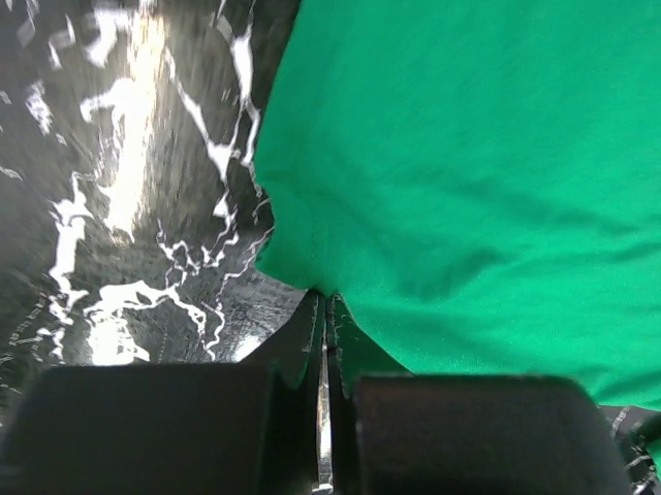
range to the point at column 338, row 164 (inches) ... 5.9
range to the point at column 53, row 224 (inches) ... 5.7
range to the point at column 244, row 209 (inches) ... 6.1
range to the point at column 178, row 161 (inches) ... 5.6
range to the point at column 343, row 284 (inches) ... 6.9
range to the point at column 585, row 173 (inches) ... 6.7
